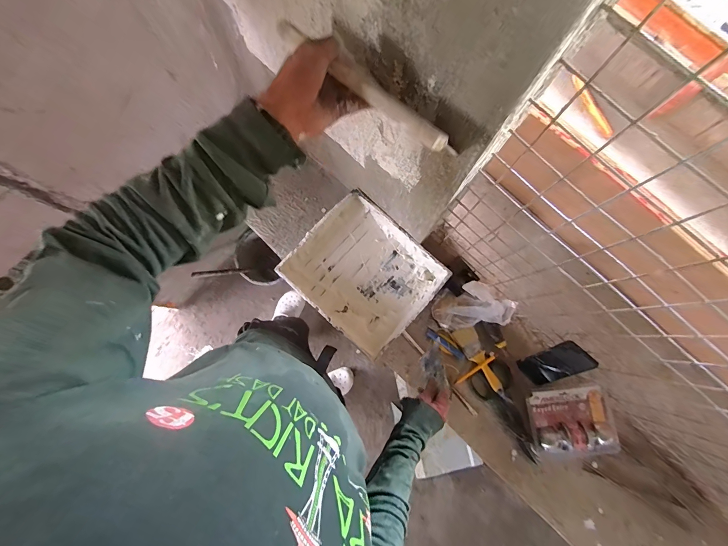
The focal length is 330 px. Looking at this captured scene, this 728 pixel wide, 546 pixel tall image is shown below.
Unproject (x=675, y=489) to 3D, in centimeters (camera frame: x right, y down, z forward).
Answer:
(70.6, 49.1, 75.4)

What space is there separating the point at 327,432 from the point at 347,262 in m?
0.509

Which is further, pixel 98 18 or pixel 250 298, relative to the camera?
pixel 250 298

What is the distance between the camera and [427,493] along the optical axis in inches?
56.22

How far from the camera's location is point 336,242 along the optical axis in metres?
0.850

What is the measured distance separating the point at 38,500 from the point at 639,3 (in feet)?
7.403

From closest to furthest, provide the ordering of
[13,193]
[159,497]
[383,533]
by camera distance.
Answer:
1. [159,497]
2. [383,533]
3. [13,193]

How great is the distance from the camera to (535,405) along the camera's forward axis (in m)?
0.808

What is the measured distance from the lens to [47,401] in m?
0.198

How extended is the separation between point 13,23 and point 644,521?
4.947 ft

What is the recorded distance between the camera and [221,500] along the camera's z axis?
0.210m

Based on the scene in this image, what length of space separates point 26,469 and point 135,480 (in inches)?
1.94

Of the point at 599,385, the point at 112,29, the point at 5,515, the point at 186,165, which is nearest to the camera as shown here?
the point at 5,515

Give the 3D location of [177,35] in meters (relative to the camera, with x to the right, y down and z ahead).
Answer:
(-0.367, -0.467, 0.654)

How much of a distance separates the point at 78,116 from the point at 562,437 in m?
1.204

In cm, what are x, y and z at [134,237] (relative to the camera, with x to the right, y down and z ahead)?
(-23.6, -3.6, 34.2)

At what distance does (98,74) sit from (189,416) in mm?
653

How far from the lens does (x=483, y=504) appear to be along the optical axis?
4.459 feet

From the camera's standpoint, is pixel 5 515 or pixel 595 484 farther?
pixel 595 484

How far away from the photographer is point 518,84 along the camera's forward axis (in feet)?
0.970

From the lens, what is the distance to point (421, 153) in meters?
0.504

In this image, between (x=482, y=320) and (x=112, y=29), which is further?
(x=482, y=320)

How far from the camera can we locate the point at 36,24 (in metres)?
0.477
